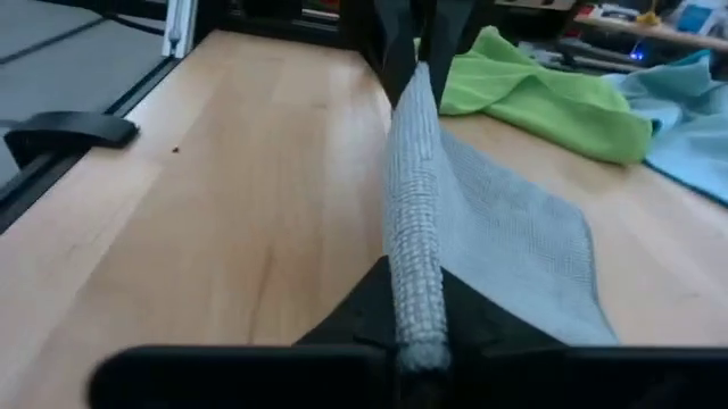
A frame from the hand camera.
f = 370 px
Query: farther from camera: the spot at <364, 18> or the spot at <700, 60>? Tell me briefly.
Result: The spot at <700, 60>, by depth.
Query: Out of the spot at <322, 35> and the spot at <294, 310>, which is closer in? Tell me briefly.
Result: the spot at <294, 310>
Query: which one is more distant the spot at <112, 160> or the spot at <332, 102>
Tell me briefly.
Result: The spot at <332, 102>, it's more distant.
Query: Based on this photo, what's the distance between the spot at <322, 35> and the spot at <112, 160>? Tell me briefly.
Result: Roughly 309 millimeters in a straight line.
